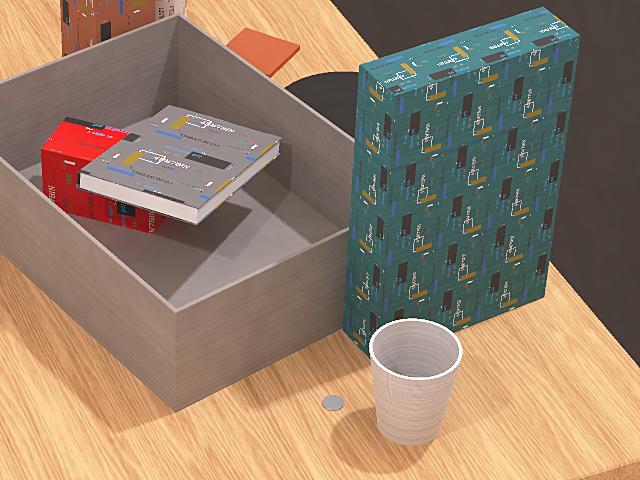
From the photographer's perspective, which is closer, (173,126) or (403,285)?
(403,285)

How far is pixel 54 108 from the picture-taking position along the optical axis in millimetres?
2203

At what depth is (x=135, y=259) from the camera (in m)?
2.107

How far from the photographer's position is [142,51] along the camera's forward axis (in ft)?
7.364

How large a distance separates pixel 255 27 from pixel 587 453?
77.1 centimetres

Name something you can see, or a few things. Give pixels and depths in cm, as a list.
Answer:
- book (180,164): 205.4 cm
- box (458,175): 191.7 cm

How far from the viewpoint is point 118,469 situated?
73.86 inches

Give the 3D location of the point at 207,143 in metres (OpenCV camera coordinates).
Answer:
(-0.112, -0.096, 2.102)

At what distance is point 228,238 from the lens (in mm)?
2140

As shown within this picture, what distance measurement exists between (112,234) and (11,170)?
0.517ft

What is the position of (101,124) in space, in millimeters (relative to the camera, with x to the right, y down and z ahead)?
(-234, -124, 2260)

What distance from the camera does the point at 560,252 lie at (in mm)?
2809

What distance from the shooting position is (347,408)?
6.403 ft

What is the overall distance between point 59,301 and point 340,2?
53.85 inches

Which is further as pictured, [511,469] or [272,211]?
[272,211]

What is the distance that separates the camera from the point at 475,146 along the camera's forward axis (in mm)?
1907

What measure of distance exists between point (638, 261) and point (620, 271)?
0.173 ft

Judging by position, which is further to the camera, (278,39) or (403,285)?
(278,39)
